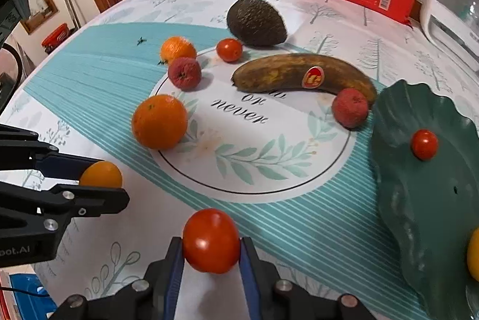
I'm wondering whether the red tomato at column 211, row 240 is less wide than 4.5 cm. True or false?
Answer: true
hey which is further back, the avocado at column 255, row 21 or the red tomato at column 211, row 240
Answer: the avocado
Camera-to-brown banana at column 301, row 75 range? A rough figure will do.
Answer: 17 cm
